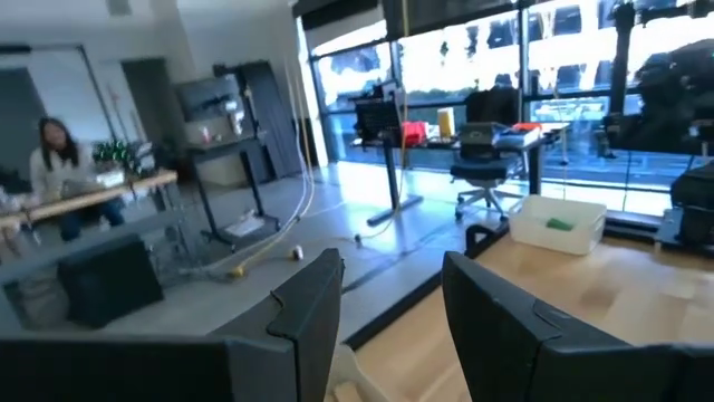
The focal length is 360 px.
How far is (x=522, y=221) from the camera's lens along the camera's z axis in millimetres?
884

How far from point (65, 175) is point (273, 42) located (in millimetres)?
3434

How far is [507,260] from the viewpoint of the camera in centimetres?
84.3

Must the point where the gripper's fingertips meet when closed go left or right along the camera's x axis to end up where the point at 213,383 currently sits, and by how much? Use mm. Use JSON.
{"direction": "left", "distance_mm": 25}

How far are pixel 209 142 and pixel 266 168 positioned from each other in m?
2.529

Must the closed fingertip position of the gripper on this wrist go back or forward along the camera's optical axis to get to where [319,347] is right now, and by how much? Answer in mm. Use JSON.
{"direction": "back", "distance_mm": 34}

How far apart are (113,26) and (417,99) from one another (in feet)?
12.844

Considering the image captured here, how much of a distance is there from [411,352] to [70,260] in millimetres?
2621

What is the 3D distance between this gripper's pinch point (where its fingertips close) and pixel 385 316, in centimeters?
61.6

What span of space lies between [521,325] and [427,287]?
0.735 m

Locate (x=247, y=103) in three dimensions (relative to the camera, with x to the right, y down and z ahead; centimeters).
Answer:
(-99.4, -89.2, 316.0)

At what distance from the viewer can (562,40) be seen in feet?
10.365

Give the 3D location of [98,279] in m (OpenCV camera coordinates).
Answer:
(-1.762, 0.502, 2.406)

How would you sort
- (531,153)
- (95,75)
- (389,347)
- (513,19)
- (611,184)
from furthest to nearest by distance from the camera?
(95,75), (513,19), (611,184), (531,153), (389,347)

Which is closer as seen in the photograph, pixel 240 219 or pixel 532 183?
pixel 532 183

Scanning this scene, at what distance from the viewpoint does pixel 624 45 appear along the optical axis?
3.761 ft

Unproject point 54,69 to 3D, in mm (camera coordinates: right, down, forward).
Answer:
(-3513, -1550, 4096)

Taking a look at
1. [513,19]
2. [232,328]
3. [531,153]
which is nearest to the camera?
[232,328]

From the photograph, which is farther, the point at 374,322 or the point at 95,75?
the point at 95,75

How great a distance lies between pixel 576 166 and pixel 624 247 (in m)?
2.800

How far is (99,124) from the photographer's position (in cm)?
441.7

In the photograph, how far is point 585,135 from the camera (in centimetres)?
314.1

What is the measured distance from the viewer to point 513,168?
280.2 centimetres

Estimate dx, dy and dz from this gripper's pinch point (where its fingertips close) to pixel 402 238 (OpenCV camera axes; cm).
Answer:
(35.0, 26.9, 301.6)

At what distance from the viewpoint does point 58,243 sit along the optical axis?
2.489 meters

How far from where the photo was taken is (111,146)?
112.40 inches
